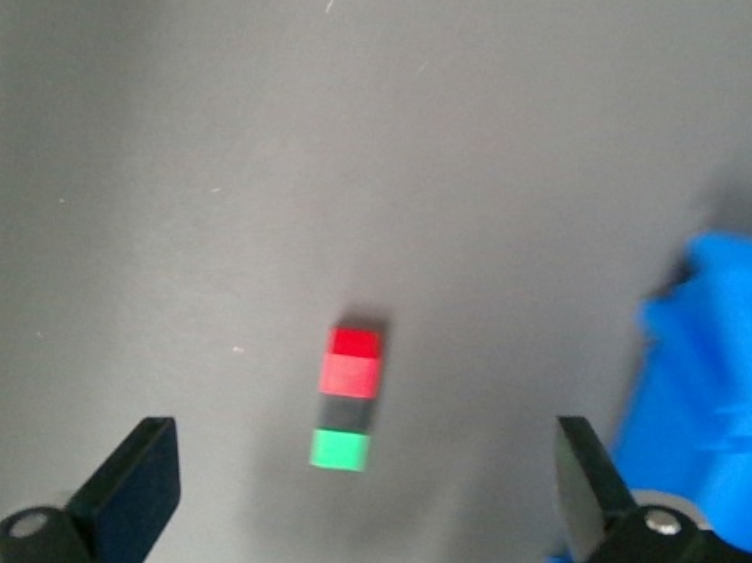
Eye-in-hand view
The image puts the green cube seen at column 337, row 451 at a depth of 48.7 cm.
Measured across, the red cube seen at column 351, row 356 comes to 3.9 cm.
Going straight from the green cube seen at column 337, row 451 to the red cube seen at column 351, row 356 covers 8.9 cm.
